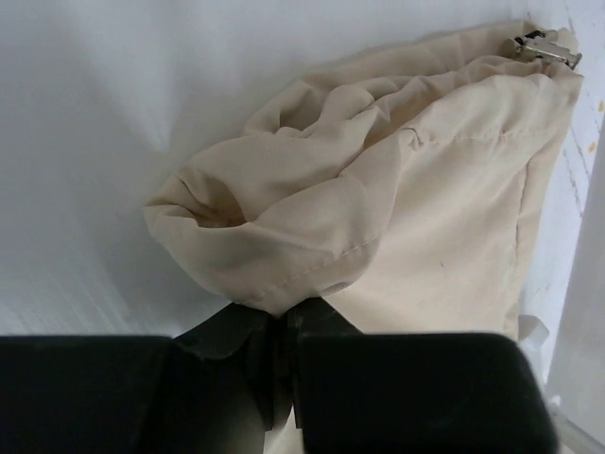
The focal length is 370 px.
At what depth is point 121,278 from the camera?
119mm

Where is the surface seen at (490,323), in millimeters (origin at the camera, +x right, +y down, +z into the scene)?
(134, 66, 265)

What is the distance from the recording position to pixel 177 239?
108 mm

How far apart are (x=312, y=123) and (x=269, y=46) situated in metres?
0.029

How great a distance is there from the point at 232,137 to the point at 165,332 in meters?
0.074

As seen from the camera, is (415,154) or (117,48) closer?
(117,48)

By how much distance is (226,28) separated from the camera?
0.111 metres

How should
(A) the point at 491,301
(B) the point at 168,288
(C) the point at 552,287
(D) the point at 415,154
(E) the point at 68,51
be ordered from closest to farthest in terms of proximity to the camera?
(E) the point at 68,51, (B) the point at 168,288, (D) the point at 415,154, (A) the point at 491,301, (C) the point at 552,287

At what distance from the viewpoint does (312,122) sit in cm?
13.5

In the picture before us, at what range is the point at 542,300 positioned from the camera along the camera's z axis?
0.346 metres

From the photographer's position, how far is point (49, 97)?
0.306 ft

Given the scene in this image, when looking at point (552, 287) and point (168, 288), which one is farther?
point (552, 287)

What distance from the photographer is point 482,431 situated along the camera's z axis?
0.029 meters

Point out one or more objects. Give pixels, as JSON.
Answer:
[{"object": "trousers", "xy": [397, 189]}]

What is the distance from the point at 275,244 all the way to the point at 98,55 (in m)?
0.069

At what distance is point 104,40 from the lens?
3.77 inches

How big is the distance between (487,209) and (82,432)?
0.732 ft

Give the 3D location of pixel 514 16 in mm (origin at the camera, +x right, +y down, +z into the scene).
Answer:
(107, -110, 186)
